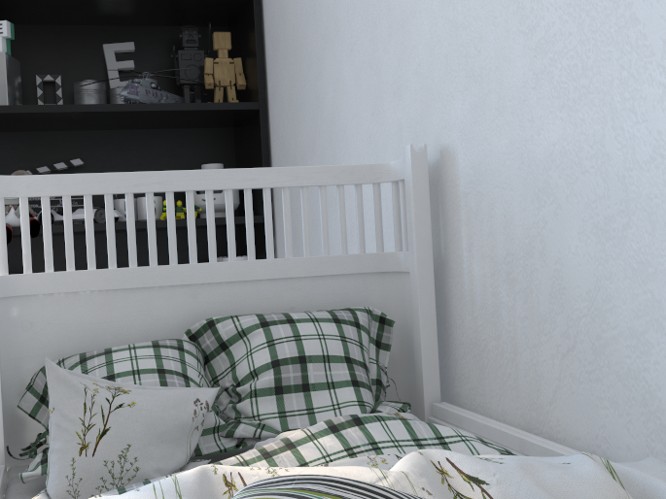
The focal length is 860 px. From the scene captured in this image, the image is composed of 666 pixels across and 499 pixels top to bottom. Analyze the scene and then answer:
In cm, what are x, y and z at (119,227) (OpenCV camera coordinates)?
(-54, -6, 216)

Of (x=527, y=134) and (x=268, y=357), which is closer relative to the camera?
(x=527, y=134)

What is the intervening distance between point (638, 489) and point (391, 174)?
33.3 inches

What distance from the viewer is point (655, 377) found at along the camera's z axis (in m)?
0.89

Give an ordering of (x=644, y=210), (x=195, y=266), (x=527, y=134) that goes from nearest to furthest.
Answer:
1. (x=644, y=210)
2. (x=527, y=134)
3. (x=195, y=266)

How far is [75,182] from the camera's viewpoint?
126cm

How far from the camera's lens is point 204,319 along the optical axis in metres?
1.26

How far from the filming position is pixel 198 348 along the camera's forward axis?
1.26 meters

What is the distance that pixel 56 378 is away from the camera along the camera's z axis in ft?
3.37

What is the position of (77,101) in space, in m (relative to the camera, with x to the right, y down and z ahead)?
(-0.71, -0.41, 2.35)

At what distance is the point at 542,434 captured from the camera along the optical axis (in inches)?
43.3

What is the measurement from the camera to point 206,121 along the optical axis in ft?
8.00

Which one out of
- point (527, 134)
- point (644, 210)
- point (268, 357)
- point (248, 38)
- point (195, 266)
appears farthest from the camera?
point (248, 38)

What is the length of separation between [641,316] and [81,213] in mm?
1631

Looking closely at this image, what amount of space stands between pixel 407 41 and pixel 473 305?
0.46 metres

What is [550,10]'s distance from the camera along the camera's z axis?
3.37 ft

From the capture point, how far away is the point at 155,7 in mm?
2326

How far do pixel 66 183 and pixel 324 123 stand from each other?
0.72m

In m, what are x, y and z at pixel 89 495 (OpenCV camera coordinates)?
(-0.28, 0.28, 0.98)

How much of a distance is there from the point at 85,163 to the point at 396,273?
1.36m

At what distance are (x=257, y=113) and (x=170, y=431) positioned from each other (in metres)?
1.39

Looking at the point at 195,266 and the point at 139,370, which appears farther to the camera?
the point at 195,266

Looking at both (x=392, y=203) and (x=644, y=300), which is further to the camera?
(x=392, y=203)
